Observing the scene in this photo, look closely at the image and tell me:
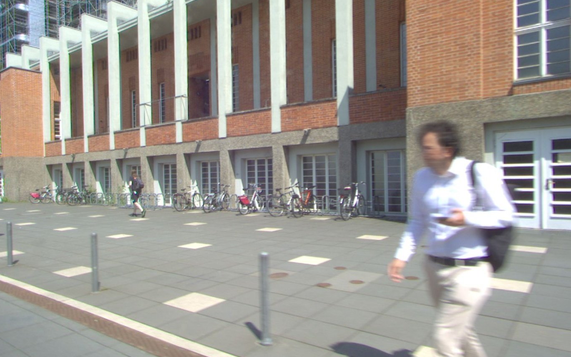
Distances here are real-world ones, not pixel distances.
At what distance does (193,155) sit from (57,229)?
29.1ft

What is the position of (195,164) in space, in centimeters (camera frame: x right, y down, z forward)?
(-449, -66, 2012)

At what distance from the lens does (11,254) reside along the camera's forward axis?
23.2ft

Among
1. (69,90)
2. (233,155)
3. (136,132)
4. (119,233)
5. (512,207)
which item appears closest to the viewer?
(512,207)

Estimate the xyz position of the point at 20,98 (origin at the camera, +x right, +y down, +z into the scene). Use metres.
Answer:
(-18.46, -5.39, 26.83)

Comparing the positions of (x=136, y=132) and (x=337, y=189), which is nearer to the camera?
(x=337, y=189)

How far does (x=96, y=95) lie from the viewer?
94.5 ft

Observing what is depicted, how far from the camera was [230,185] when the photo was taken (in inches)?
722

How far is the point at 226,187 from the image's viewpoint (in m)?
18.3

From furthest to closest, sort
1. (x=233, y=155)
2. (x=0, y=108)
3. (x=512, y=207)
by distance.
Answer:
(x=0, y=108) > (x=233, y=155) > (x=512, y=207)

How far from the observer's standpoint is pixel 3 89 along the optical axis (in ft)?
89.7

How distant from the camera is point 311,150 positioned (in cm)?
1635

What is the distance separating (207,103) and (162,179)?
5.83 metres

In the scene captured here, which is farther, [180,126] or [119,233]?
[180,126]

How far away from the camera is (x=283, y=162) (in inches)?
656

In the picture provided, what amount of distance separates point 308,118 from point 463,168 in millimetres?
13390

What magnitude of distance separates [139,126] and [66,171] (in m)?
6.04

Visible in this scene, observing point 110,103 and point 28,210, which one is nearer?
point 28,210

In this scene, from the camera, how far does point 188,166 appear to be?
65.9 feet

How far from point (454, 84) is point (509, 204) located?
942 centimetres

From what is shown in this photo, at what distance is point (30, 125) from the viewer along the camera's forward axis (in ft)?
89.7

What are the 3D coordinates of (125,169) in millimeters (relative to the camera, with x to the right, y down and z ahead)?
(-9459, -527, 23425)

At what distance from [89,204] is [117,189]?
6.01 ft
